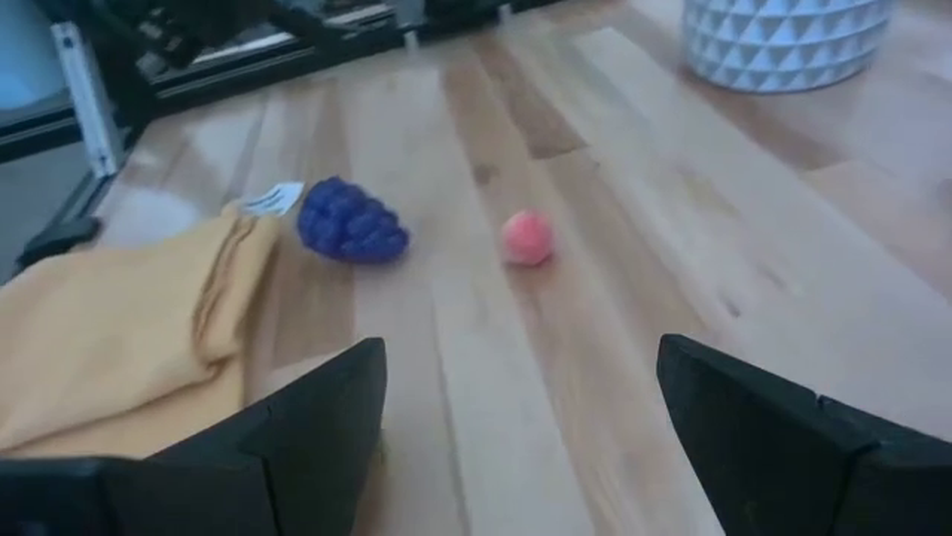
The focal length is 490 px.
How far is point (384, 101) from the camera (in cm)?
44.9
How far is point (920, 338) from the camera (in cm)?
19.5
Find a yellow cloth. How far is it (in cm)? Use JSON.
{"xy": [124, 317], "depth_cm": 27.2}
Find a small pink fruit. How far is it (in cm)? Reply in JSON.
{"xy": [527, 230], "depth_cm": 25.4}
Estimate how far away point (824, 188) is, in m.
0.263
